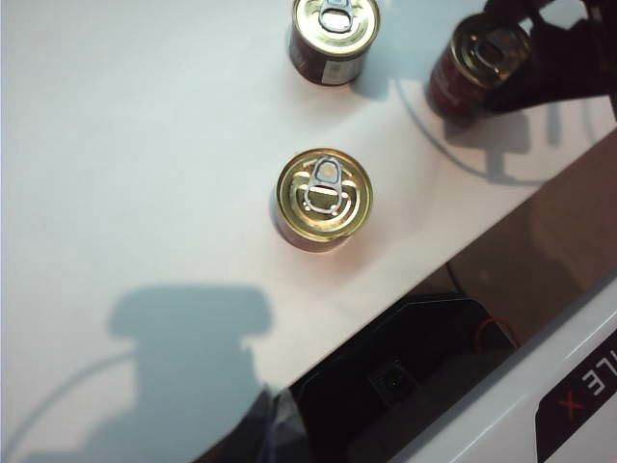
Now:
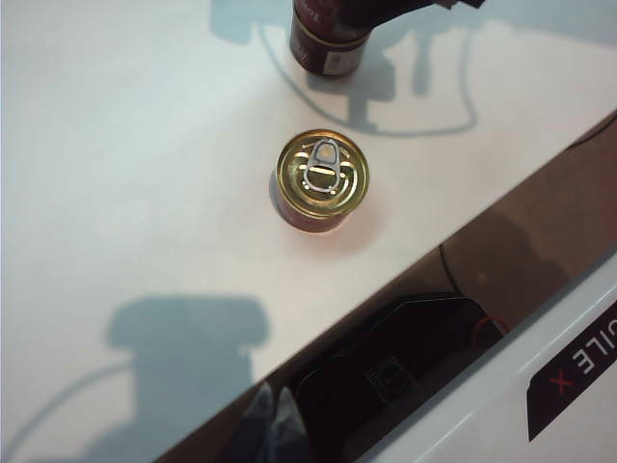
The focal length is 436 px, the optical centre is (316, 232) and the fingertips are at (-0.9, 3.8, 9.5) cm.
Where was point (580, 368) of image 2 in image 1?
[591, 390]
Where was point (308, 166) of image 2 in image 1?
[309, 186]
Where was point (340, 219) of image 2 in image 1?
[342, 240]
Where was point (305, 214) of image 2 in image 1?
[306, 237]
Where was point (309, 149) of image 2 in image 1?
[310, 168]
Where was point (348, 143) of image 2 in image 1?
[350, 161]
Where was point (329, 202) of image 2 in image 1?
[330, 223]
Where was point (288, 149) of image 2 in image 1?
[288, 168]
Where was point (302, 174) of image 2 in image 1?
[302, 194]
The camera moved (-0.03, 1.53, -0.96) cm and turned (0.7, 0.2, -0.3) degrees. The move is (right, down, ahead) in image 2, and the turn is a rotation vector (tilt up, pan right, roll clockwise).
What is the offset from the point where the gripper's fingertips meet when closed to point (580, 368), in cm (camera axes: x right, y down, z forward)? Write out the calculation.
In image 1: (591, 390)
Lens distortion: small
Without the rotation = (591, 390) rotated by (-0.7, -0.2, 0.3) degrees = (589, 397)
Shift in y = 397 - 368 = 29 px
Pixels from centre = 397 - 232 = 165 px
Depth = (focal length * move down - pixels from centre * move ahead) / shift = (436 * 1.53 - 165 * (-0.96)) / 29 = (667.08 - (-158.4)) / 29 = 825.48 / 29 = 28.5 cm
Right of the camera = (x - centre x) * depth / focal length = (580 - 316) * 28.5 / 436 = 17.3 cm
Down from the camera = (y - centre y) * depth / focal length = (368 - 232) * 28.5 / 436 = 8.9 cm
From the fingertips = (right, down, depth) - fingertips = (17.3, 8.9, 28.5) - (-0.9, 3.8, 9.5) = (18.2, 5.1, 19.0) cm
Would closing now pinch that exact spot? no
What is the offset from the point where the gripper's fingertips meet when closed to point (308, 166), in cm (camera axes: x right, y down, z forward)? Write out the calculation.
In image 1: (309, 186)
Lens distortion: small
Without the rotation = (309, 186) rotated by (-0.7, -0.2, 0.3) degrees = (308, 191)
Shift in y = 191 - 166 = 25 px
Pixels from centre = 191 - 232 = -41 px
Depth = (focal length * move down - pixels from centre * move ahead) / shift = (436 * 1.53 - (-41) * (-0.96)) / 25 = (667.08 - 39.36) / 25 = 627.72 / 25 = 25.1 cm
Right of the camera = (x - centre x) * depth / focal length = (308 - 316) * 25.1 / 436 = -0.5 cm
Down from the camera = (y - centre y) * depth / focal length = (166 - 232) * 25.1 / 436 = -3.8 cm
From the fingertips = (right, down, depth) - fingertips = (-0.5, -3.8, 25.1) - (-0.9, 3.8, 9.5) = (0.4, -7.6, 15.6) cm
Would closing now pinch that exact spot? no
